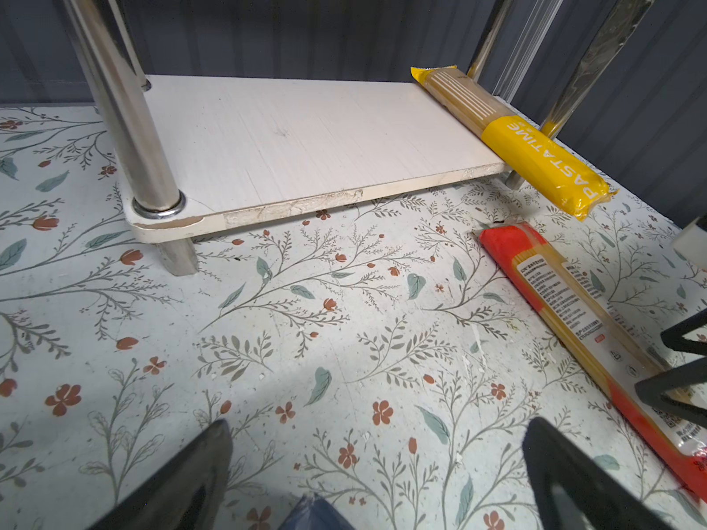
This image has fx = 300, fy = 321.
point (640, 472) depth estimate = 22cm
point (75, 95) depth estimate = 40cm
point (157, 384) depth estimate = 21cm
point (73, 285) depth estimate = 24cm
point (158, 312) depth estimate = 24cm
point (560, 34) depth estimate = 62cm
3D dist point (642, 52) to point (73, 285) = 88cm
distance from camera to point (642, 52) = 51cm
